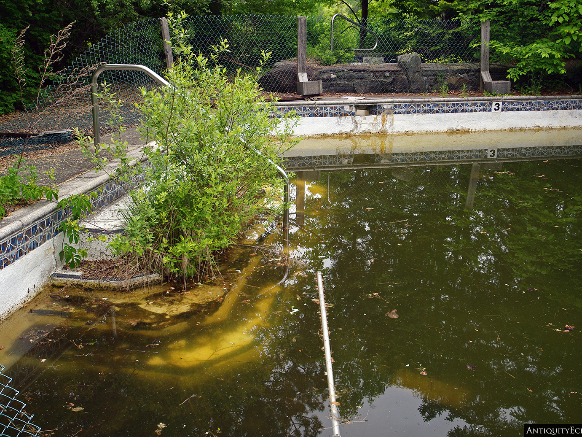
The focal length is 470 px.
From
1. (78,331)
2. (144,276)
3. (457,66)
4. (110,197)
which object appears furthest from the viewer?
(457,66)

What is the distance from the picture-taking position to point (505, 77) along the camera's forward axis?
10.9 m

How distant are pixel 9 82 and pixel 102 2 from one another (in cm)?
260

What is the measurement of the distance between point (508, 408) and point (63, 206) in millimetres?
3268

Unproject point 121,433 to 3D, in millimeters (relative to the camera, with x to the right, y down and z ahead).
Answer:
(-825, 1047, 2279)

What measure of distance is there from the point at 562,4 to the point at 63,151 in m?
9.68

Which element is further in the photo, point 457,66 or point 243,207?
point 457,66

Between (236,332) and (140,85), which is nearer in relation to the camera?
(236,332)

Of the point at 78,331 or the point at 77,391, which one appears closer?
the point at 77,391

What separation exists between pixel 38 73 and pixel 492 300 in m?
11.0

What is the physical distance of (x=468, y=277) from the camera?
12.5 feet

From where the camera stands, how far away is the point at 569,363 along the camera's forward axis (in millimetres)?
2818

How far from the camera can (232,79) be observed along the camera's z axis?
1153 centimetres

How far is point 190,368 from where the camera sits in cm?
277

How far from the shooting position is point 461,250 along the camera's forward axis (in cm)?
425

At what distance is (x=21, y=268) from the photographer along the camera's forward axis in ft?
10.8

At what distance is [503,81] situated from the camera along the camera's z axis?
1015 centimetres

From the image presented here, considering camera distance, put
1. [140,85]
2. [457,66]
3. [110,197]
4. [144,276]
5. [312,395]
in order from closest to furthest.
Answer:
[312,395], [144,276], [110,197], [140,85], [457,66]

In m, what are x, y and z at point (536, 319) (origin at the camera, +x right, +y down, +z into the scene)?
(1.69, 0.70, 3.24)

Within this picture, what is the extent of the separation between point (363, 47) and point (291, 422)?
11252 millimetres

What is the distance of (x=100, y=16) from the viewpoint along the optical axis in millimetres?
10182

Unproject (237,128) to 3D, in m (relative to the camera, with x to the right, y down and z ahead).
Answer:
(-0.42, -0.71, 3.69)

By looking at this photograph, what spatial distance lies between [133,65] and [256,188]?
5.29 feet
